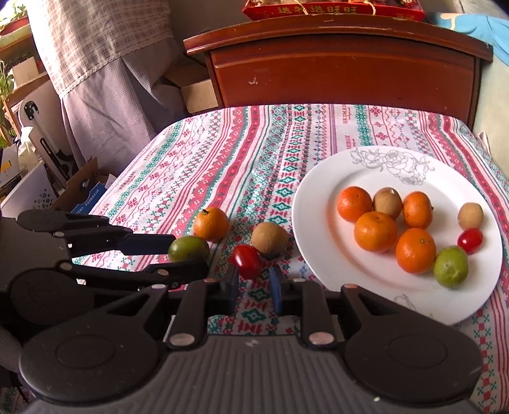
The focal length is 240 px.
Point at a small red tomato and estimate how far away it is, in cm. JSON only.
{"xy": [244, 255], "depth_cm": 17.3}
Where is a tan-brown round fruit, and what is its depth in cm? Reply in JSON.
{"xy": [386, 200], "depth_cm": 17.3}
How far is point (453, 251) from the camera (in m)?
0.119
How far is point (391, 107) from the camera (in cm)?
30.3
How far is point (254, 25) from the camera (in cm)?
25.9
